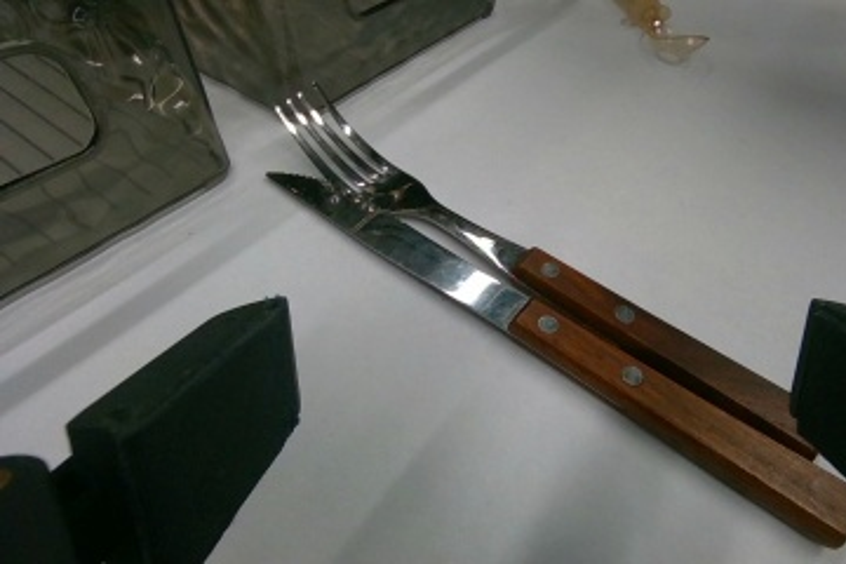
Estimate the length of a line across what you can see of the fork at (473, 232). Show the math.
True size ~ 21.9 cm
Endpoints: (277, 104), (814, 455)
Size in pixels = sqrt((814 - 277)**2 + (455 - 104)**2) = 642 px
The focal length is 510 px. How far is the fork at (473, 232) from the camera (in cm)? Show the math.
Depth = focal length * true size / size in pixels = 510 * 21.9 / 642 = 17.4 cm
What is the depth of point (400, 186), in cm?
18.9
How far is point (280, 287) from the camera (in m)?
0.16
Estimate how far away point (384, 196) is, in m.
0.18
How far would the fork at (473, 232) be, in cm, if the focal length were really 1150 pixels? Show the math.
Depth = focal length * true size / size in pixels = 1150 * 21.9 / 642 = 39.2 cm
